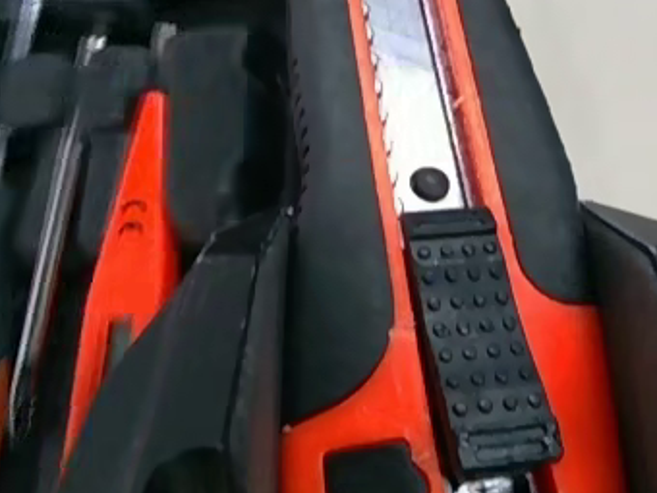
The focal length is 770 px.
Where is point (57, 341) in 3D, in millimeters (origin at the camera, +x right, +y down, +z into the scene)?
(-55, 19, 160)

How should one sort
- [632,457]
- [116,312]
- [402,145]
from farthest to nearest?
1. [116,312]
2. [402,145]
3. [632,457]

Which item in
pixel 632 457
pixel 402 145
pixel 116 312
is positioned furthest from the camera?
pixel 116 312

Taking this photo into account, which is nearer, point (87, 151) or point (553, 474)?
point (553, 474)

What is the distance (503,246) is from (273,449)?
0.123ft

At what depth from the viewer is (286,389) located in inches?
3.50

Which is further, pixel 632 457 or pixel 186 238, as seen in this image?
pixel 186 238

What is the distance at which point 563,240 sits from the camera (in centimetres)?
9.6

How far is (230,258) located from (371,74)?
0.04 m

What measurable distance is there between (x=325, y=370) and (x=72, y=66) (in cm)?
11.9

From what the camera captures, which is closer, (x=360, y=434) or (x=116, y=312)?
(x=360, y=434)

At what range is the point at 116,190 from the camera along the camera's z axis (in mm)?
162

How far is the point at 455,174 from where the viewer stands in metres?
0.10

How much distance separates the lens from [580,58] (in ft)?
0.52

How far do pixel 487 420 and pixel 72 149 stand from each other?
120 millimetres

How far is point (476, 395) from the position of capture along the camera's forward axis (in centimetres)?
8.4

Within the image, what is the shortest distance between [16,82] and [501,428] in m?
0.14

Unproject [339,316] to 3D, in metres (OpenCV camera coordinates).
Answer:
(0.001, 0.008, 0.091)

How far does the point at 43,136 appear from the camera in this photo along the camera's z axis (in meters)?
0.17

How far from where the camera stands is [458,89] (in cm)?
11.1

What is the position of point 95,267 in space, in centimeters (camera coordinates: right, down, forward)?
(-4.8, 0.4, 16.1)

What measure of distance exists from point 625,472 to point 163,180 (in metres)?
0.11

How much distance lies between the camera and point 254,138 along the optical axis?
0.16 m
